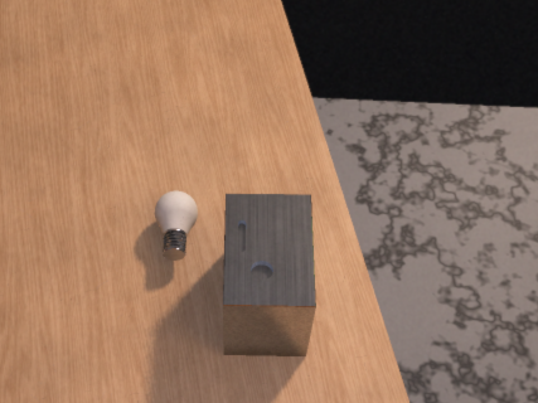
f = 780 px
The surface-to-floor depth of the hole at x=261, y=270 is 0.005 m.
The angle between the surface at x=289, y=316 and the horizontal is 90 degrees.
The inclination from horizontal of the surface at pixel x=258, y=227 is 0 degrees.
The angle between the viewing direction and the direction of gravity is 36 degrees.
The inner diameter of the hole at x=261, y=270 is 0.014 m.
